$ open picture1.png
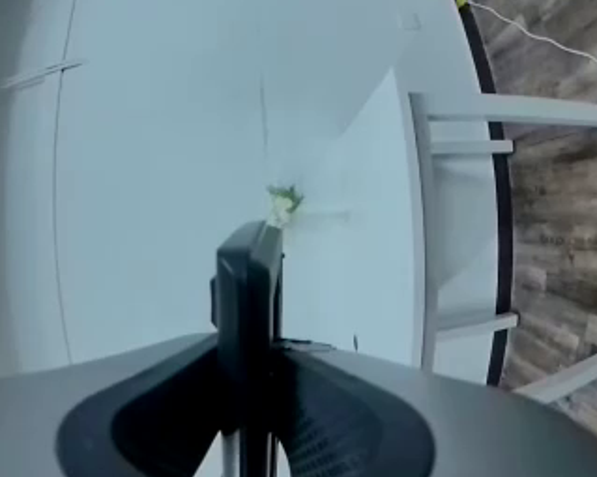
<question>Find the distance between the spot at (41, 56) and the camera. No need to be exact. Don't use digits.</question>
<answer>One thousand fifty-eight millimetres</answer>
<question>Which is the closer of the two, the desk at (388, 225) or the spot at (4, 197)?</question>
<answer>The desk at (388, 225)</answer>
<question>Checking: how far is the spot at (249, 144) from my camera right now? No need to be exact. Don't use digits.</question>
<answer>One thousand one hundred sixty-two millimetres</answer>
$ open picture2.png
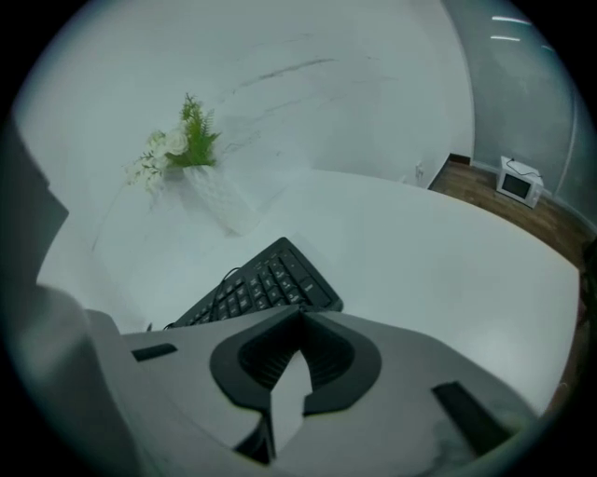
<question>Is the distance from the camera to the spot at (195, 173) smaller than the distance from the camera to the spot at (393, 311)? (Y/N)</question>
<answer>N</answer>
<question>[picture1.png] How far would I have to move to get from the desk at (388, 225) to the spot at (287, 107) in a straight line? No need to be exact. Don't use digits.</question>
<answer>Seven hundred forty-nine millimetres</answer>
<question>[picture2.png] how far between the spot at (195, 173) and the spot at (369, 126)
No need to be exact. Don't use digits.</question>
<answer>Six hundred seventy-eight millimetres</answer>
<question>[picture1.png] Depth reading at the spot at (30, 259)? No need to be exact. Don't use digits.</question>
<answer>One thousand one hundred fifty-nine millimetres</answer>
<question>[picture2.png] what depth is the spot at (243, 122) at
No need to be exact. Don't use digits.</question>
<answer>Three hundred six millimetres</answer>
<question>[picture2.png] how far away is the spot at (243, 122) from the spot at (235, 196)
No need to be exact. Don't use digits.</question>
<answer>Two hundred fourteen millimetres</answer>
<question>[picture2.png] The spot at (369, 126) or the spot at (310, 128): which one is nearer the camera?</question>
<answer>The spot at (310, 128)</answer>
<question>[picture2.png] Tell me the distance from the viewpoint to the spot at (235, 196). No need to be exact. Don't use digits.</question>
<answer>Three hundred twenty-two millimetres</answer>
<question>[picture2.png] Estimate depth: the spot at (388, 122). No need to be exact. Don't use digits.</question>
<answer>Five hundred eighteen millimetres</answer>
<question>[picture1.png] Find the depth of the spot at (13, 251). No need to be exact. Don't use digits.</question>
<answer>One thousand one hundred fifty millimetres</answer>
